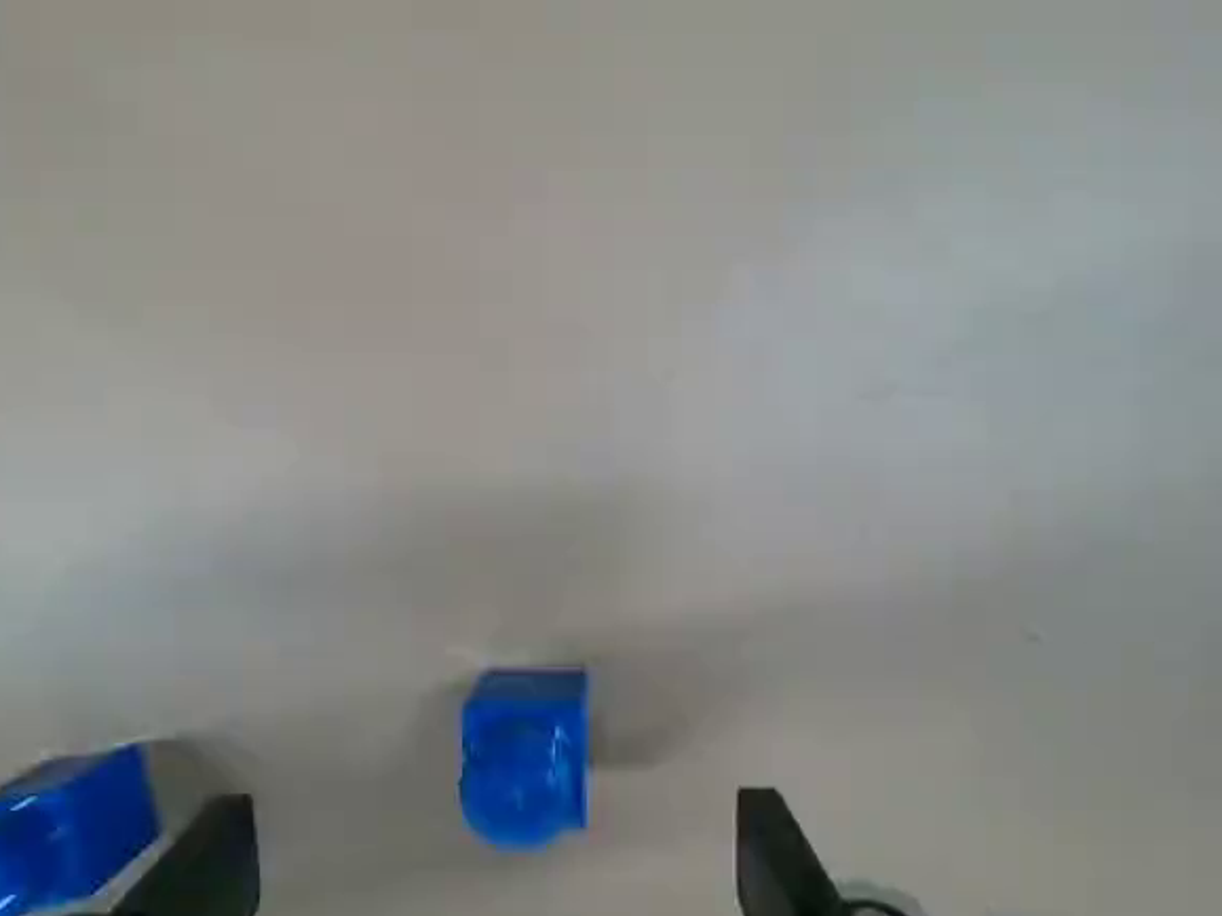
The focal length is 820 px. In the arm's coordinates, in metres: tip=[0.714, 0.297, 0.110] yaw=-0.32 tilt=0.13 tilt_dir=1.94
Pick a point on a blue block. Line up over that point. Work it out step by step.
Blue block: at (526, 716)
Where the gripper would land: (537, 710)
Offset right in the image ≈ -0.003 m
Offset up in the image ≈ -0.001 m
Image right, in the arm's axes = (cos(yaw), sin(yaw)) = (cos(-0.32), sin(-0.32)) = (0.949, -0.315)
Image up, in the arm's axes = (-sin(yaw), cos(yaw)) = (0.315, 0.949)
Move = offset right × image right + offset up × image up = -0.003 × (0.949, -0.315) + (-0.001) × (0.315, 0.949) = (-0.003, 0.000) m
Goal = tip + move = (0.714, 0.297) + (-0.003, 0.000) = (0.711, 0.297) m
Distance to move = √((-0.003)² + 0.000²) = 0.003 m
Lined up before moving (within 0.02 m)? 0.003 < 0.02, so yes
